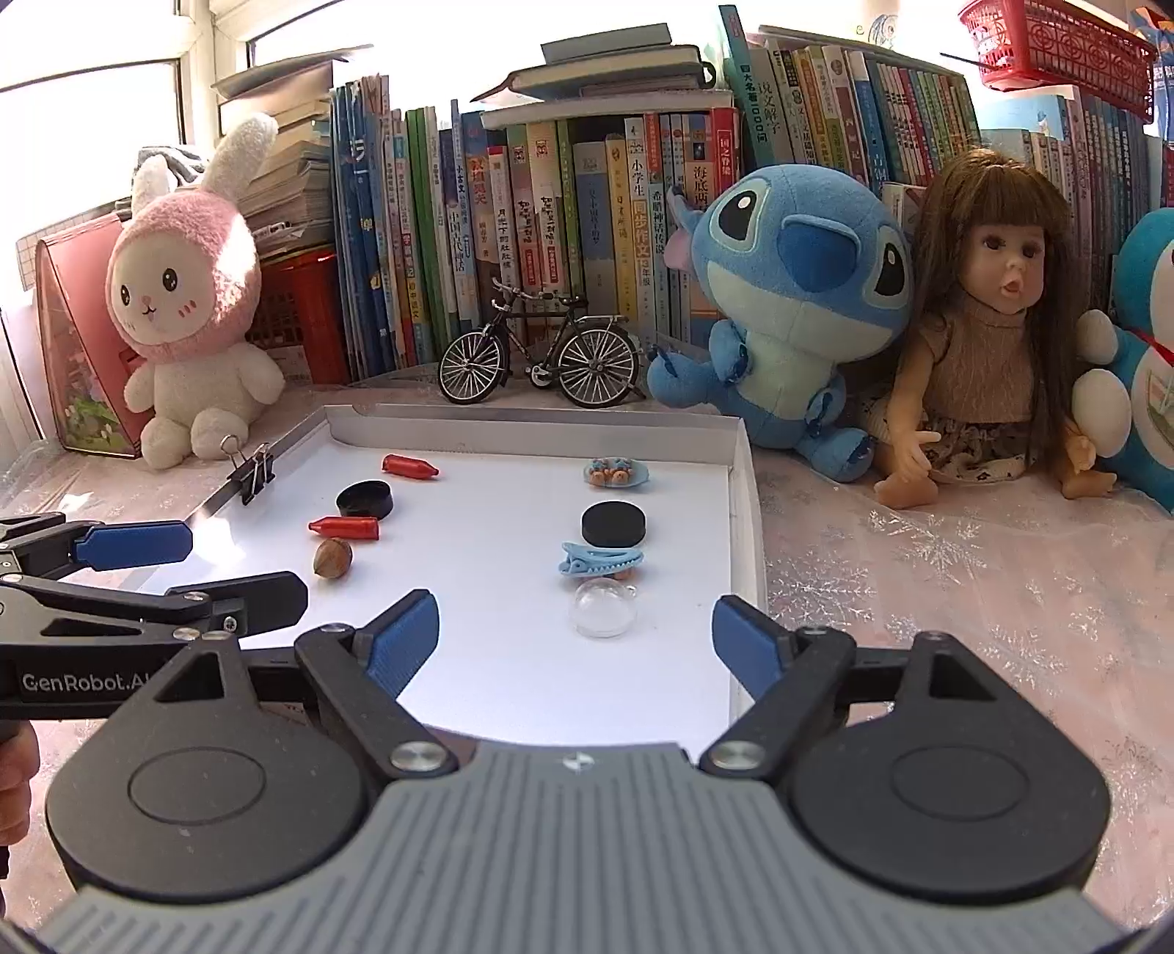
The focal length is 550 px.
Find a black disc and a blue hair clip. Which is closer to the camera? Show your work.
Black disc: pixel (613, 525), depth ≈ 28.1 cm
Blue hair clip: pixel (585, 561), depth ≈ 24.9 cm
Comparison: 24.9 < 28.1
Closer: blue hair clip
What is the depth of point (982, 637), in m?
0.195
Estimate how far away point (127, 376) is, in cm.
40.6
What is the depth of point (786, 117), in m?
0.369
